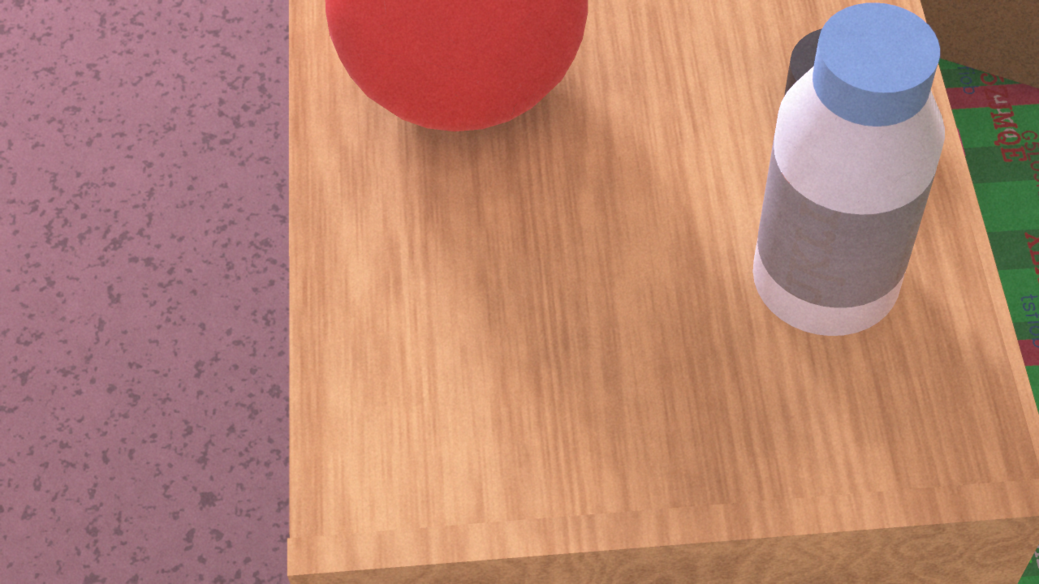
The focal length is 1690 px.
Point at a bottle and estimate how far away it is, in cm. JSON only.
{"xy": [851, 173], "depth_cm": 43.2}
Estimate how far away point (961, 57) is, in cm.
90.0
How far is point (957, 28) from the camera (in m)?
0.89
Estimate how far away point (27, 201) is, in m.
1.73
